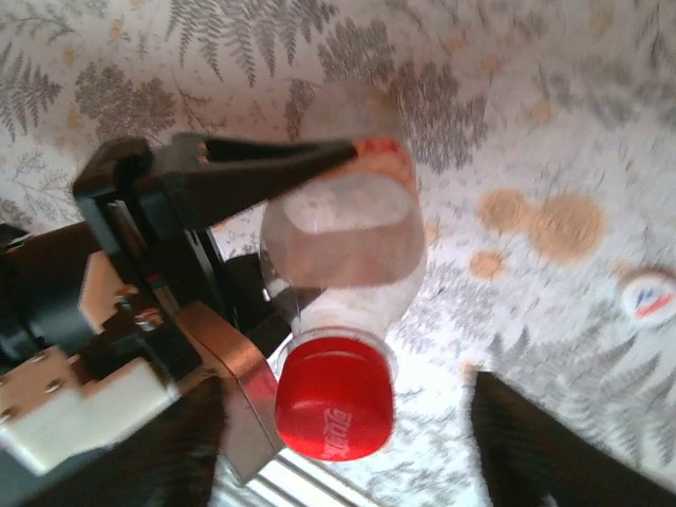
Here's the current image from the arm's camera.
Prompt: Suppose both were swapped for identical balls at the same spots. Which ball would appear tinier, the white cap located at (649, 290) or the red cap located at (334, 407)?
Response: The white cap

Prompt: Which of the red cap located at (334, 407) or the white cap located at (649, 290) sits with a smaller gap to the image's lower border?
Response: The red cap

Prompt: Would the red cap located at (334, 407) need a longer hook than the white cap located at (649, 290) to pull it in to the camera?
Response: No

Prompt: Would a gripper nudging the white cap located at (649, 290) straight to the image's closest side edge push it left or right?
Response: Right

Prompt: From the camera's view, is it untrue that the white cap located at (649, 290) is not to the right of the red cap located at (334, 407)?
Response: Yes

